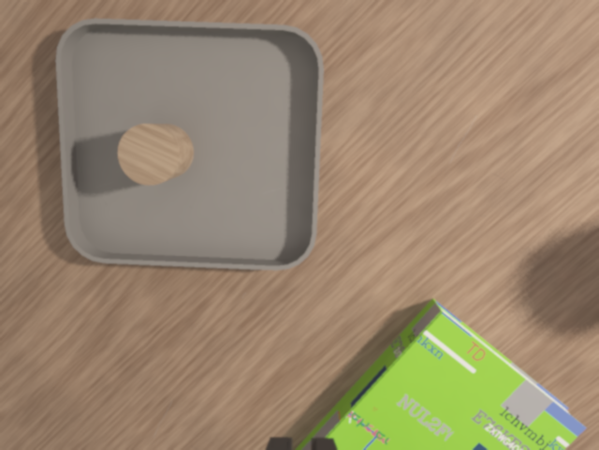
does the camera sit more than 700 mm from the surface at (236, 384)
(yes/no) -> No.
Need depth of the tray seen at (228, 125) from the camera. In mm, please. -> Roughly 350 mm.
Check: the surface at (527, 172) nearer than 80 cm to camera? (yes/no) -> Yes.
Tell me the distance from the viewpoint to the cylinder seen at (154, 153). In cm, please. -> The cylinder seen at (154, 153) sits about 31 cm away.
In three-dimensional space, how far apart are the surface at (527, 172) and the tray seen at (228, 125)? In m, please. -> Roughly 0.21 m in a straight line.
